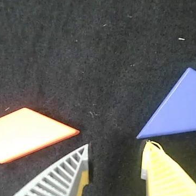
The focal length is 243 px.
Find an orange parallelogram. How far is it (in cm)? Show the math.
Position in the image: (15, 135)
Opposite edges: (8, 115), (24, 155)
Apparent size = sqrt((24 - 8)**2 + (155 - 115)**2) = 43 px
Actual size ~ 2.9 cm
Distance = focal length * actual size / apparent size = 243 * 2.9 / 43 = 16.4 cm
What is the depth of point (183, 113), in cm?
13.0
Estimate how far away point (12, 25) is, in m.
0.165
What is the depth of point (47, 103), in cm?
15.5
